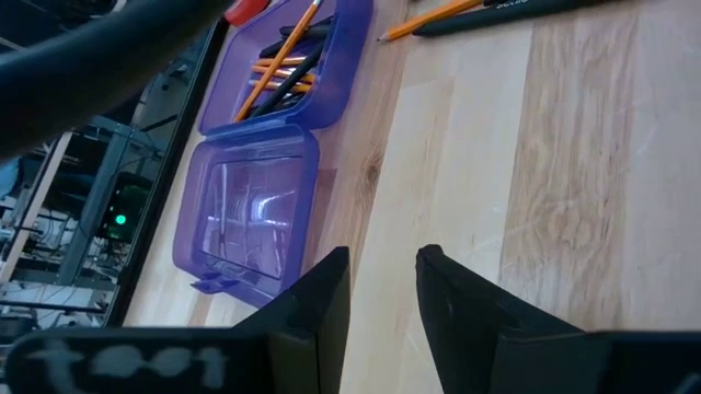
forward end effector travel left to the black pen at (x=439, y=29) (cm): 16.5
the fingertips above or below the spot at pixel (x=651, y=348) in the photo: above
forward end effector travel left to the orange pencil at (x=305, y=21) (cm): 25.6
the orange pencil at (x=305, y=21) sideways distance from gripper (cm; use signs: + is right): -5.4
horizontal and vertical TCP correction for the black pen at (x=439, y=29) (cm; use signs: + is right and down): [4.8, -8.3]
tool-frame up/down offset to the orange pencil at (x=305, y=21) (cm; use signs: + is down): -9.9
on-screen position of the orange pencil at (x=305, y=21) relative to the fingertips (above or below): above
